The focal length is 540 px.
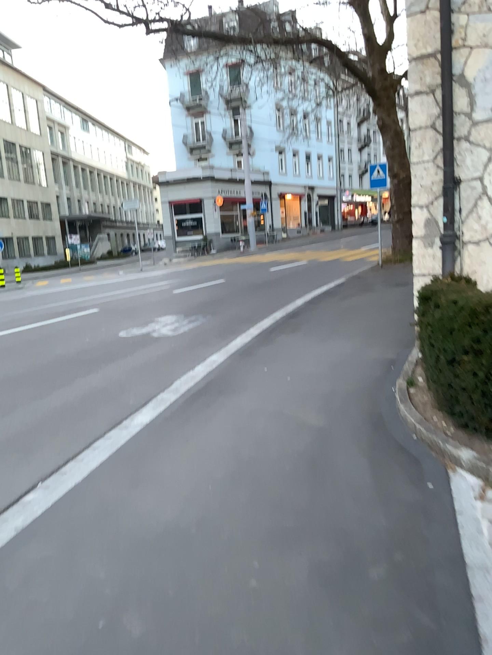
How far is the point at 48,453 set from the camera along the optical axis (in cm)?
438

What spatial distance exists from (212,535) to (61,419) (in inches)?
103

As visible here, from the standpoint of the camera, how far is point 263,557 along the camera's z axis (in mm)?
2562

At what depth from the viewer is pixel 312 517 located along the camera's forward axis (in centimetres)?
287

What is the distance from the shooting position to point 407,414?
3910 mm

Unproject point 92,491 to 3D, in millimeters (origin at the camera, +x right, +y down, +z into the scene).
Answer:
(-993, 1113, 3529)

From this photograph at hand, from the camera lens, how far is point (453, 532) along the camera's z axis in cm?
257

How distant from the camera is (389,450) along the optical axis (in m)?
3.55

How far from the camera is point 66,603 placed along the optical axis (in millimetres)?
2408

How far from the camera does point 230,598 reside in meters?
2.30

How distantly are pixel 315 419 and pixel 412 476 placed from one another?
120 cm

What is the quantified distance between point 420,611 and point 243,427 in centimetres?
236

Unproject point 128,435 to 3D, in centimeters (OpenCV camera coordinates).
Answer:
(-98, 97, 457)

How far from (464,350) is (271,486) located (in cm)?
143

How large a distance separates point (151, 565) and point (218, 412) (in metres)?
2.20

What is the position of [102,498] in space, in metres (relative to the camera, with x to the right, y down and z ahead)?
(-0.89, 1.12, 3.40)

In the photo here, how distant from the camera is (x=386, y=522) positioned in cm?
272
